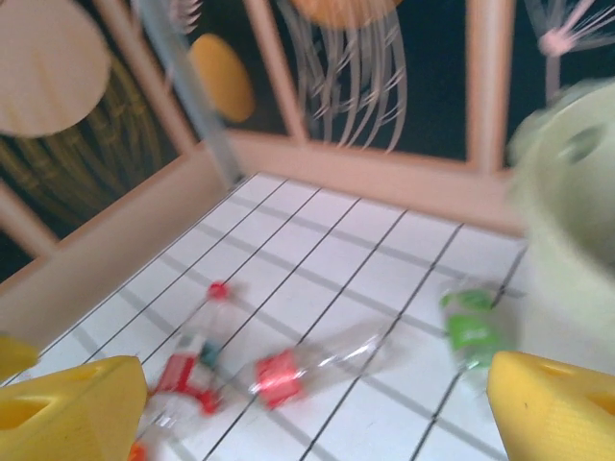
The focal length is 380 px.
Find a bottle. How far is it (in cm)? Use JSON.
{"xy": [279, 378], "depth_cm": 43.8}
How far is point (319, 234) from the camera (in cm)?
69.2
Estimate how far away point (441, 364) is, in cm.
45.7
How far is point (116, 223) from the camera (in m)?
0.784
